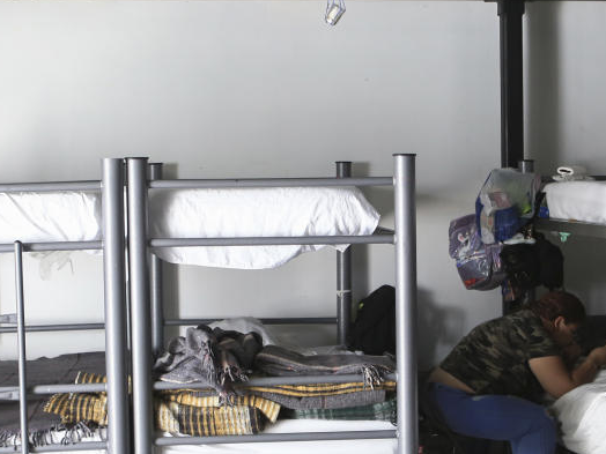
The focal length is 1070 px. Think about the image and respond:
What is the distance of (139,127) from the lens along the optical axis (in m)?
5.65

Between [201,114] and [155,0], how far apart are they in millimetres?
631

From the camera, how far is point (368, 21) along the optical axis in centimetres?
573

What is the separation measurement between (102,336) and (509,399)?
2.19 meters

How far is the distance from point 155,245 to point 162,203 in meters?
0.15

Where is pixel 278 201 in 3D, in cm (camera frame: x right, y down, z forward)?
(-9, -9, 379)

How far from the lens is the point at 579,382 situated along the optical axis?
469 centimetres

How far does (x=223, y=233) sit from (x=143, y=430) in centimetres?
74

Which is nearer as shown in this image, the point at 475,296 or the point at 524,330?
the point at 524,330

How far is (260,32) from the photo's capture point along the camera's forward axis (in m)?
5.69

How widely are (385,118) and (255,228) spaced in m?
2.15

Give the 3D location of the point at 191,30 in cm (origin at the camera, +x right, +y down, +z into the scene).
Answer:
(-58, -102, 565)

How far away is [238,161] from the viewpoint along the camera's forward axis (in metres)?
5.68

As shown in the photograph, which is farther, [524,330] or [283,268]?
[283,268]

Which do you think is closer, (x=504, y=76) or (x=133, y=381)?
(x=133, y=381)

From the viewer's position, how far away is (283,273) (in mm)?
5704

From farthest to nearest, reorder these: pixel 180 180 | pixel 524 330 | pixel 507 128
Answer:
pixel 507 128 → pixel 524 330 → pixel 180 180

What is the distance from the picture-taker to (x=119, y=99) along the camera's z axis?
564cm

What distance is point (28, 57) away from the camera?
5.59m

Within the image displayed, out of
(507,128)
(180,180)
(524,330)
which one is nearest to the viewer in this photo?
(180,180)

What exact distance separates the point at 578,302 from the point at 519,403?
0.59m

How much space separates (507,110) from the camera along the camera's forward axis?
18.6ft

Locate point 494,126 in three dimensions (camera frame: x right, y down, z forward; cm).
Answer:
(104, -55, 581)
